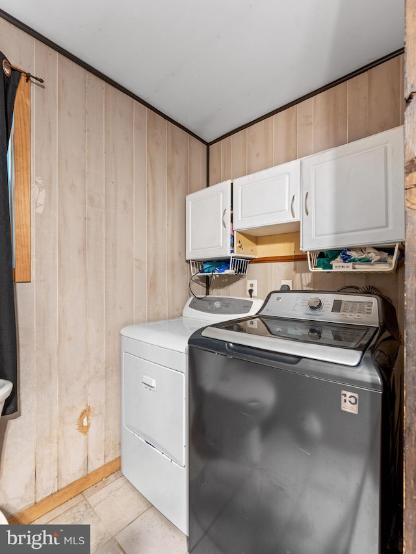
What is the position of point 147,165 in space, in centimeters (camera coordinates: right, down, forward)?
(-43, -79, 187)

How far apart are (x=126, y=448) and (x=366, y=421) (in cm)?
144

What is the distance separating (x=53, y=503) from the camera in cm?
138

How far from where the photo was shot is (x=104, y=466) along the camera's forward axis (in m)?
1.59

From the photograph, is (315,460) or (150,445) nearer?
(315,460)

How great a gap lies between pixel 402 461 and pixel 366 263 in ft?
2.73

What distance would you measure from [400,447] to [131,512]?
1346 millimetres

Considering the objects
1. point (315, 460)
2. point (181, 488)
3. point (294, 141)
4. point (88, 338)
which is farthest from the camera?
point (294, 141)

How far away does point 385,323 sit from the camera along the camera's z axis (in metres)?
1.12

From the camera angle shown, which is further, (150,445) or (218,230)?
(218,230)

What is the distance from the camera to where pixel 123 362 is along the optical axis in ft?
5.27

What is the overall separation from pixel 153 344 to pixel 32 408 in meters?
0.67

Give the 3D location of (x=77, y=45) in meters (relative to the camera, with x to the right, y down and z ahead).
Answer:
(-0.70, -1.24, 1.41)

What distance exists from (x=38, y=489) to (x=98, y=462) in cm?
32

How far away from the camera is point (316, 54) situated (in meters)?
1.45

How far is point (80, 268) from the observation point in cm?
151

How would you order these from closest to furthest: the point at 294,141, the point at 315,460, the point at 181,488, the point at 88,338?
the point at 315,460 < the point at 181,488 < the point at 88,338 < the point at 294,141

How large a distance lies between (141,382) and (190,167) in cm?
170

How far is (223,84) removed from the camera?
66.4 inches

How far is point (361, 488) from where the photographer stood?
2.29 ft

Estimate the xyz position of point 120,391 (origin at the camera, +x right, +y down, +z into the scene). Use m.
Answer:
(-0.56, 0.73, 1.67)

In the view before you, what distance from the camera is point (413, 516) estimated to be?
50 centimetres

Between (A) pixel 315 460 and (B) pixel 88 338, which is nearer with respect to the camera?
(A) pixel 315 460
